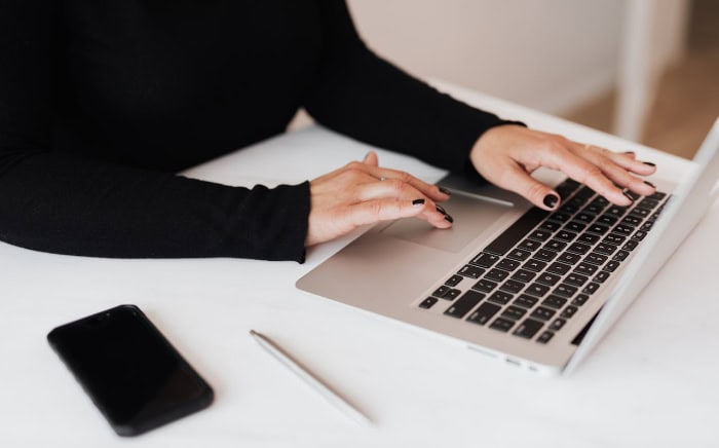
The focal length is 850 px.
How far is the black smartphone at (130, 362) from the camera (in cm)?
67.8
